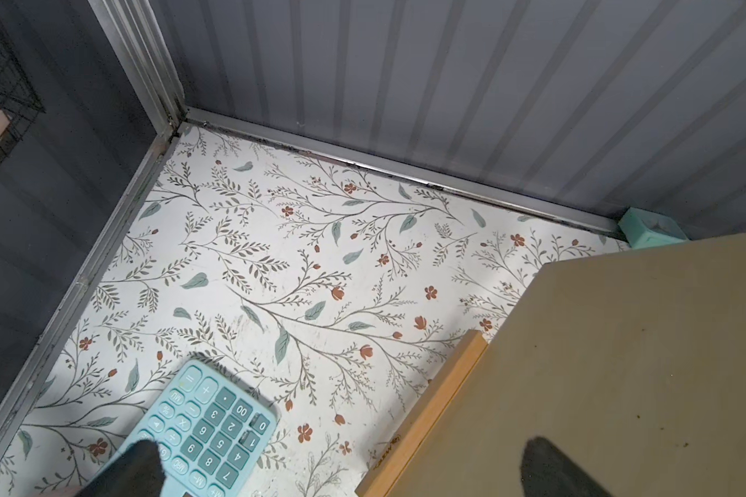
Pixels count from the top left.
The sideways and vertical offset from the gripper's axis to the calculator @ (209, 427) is 131 mm left and 233 mm down.
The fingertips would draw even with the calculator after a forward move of 194 mm.
